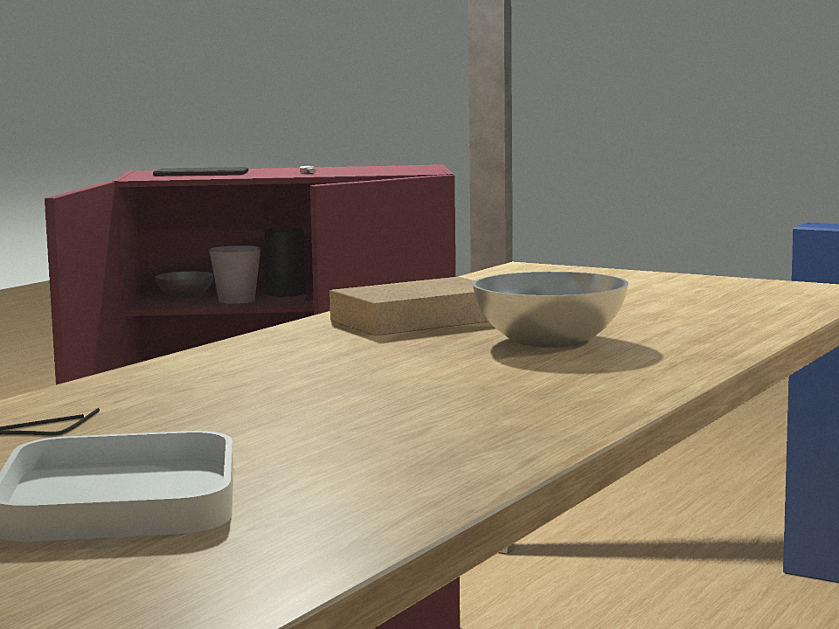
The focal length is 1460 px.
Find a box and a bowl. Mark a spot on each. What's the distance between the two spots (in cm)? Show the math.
Box: pixel (406, 306), depth ≈ 147.3 cm
Bowl: pixel (550, 311), depth ≈ 134.6 cm
Difference across the image ≈ 13.3 cm
Depth difference = 147.3 - 134.6 = 12.7 cm
Straight-line distance = √(difference across the image² + depth difference²) = √(13.3² + 12.7²) = 18.4 cm
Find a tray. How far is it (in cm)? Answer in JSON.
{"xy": [114, 479], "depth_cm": 96.9}
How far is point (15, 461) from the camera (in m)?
0.95
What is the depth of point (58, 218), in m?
2.11
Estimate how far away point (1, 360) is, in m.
5.19
